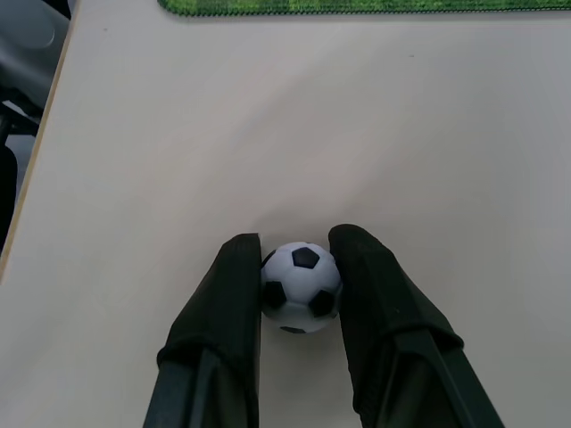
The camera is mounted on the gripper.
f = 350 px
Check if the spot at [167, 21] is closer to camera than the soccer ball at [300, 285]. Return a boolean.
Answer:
False
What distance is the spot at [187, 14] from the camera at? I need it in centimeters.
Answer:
13.2 centimeters.
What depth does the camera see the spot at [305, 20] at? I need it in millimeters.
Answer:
132 millimeters.
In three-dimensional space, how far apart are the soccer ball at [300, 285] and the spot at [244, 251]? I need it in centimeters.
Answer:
1.5 centimeters.
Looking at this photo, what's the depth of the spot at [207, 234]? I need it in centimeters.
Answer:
10.3 centimeters.
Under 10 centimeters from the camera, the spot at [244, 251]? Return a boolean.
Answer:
True
